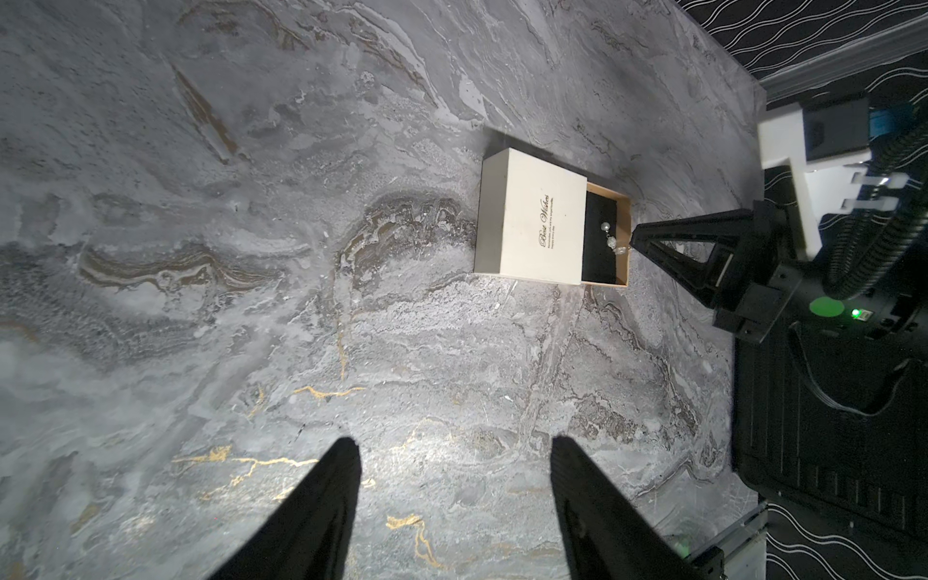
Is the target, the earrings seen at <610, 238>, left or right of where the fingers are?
To reach the earrings seen at <610, 238>, the hand has to go right.
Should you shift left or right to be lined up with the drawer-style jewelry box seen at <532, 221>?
The drawer-style jewelry box seen at <532, 221> is positioned to the gripper's right.
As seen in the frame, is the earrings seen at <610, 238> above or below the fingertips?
In the frame, the earrings seen at <610, 238> is above the fingertips.
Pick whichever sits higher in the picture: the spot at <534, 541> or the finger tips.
In the picture, the finger tips appear higher than the spot at <534, 541>.
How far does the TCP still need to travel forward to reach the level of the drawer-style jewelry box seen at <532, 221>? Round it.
Along the gripper's pointing direction, the drawer-style jewelry box seen at <532, 221> lies ahead of the fingertips by 19 centimetres.
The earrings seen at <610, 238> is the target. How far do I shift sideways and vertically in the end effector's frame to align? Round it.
The sideways and vertical offset from the gripper's axis to the earrings seen at <610, 238> is 16 centimetres right and 3 centimetres down.
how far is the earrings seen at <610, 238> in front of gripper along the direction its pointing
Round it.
The approach depth from the fingertips to the earrings seen at <610, 238> is about 25 centimetres.
